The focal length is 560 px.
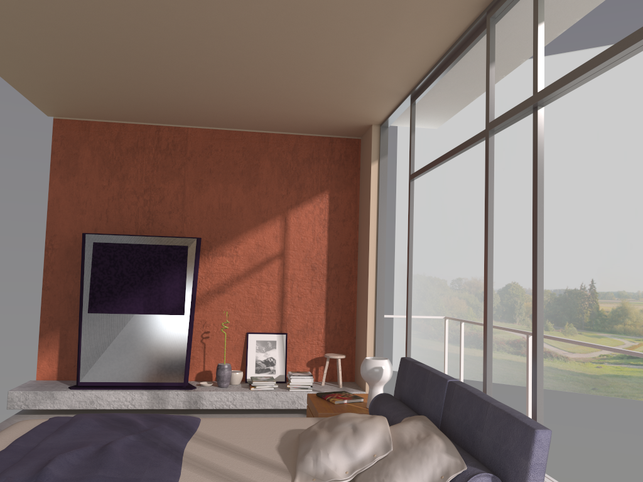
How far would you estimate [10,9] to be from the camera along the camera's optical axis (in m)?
3.68

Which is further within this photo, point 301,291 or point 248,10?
point 301,291

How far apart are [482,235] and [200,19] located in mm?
19992

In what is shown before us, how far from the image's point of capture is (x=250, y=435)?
308 centimetres

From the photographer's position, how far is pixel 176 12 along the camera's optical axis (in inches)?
144

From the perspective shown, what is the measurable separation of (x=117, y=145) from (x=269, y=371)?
3.06 m

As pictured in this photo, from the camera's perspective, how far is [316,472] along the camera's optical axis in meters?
2.42

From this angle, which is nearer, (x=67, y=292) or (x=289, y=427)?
(x=289, y=427)

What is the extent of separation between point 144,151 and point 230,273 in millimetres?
1687

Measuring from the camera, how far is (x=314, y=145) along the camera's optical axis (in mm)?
6588

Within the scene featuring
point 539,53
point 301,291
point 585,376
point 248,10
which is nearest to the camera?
point 539,53

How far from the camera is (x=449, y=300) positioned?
2281 centimetres

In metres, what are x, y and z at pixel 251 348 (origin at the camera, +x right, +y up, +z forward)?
(-0.79, -1.21, 6.29)

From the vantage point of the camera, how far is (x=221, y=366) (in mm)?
5878

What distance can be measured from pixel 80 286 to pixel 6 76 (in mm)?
2289

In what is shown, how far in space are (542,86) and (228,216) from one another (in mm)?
4163

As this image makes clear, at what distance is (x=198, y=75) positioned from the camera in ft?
15.7

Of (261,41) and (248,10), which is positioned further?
(261,41)

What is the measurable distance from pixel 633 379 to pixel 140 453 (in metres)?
20.6

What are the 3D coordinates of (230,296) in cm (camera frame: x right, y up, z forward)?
(-103, -63, 633)

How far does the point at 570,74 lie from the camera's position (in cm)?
255

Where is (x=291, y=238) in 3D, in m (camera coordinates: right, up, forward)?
(-0.35, 0.03, 6.47)

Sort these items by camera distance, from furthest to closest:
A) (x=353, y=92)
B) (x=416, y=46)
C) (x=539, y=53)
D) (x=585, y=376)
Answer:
(x=585, y=376) → (x=353, y=92) → (x=416, y=46) → (x=539, y=53)
